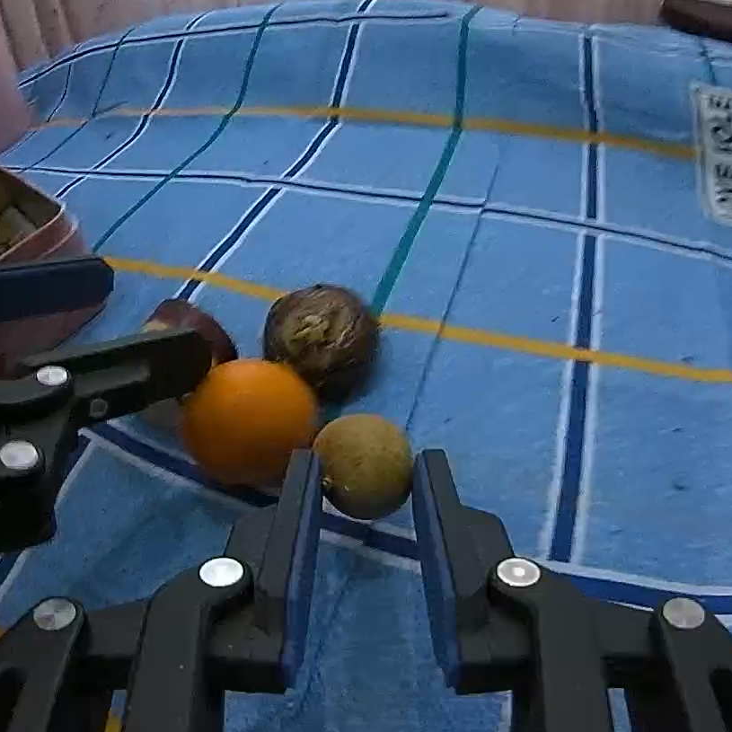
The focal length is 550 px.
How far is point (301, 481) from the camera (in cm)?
10.5
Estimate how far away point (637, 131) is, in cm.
26.1
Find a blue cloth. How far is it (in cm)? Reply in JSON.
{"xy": [626, 335], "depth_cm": 17.8}
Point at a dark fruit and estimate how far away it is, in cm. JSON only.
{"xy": [322, 339], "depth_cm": 16.7}
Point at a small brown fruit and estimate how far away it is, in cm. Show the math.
Position in the image: (363, 465)
Edge pixels: (353, 414), (380, 517)
Span in pixels = √((380 - 353)² + (517 - 414)²) = 106 px
Real span ≈ 2.5 cm
Distance = focal length · real span / span in pixels = 550 · 2.5 / 106 = 13.0 cm
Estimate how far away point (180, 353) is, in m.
0.14
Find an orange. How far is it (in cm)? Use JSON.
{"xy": [251, 420], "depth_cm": 13.8}
